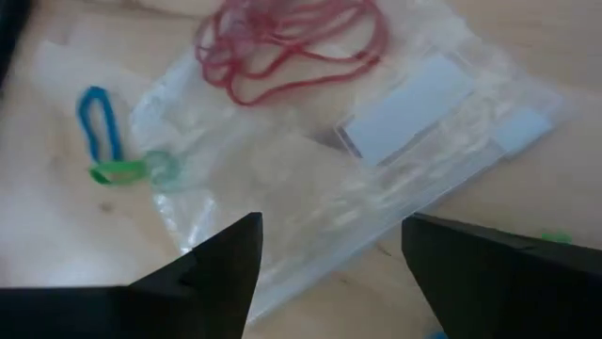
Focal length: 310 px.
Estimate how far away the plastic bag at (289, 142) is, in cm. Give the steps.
Actual span ≈ 17.2 cm
Edges: (166, 222), (467, 29)
Span in the image = √((467 - 166)² + (222 - 29)²) = 358 px
Distance from the camera = focal length · actual span / span in the image = 310 · 17.2 / 358 = 14.9 cm
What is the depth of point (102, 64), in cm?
23.8
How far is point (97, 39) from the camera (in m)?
0.249
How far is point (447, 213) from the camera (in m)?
0.105
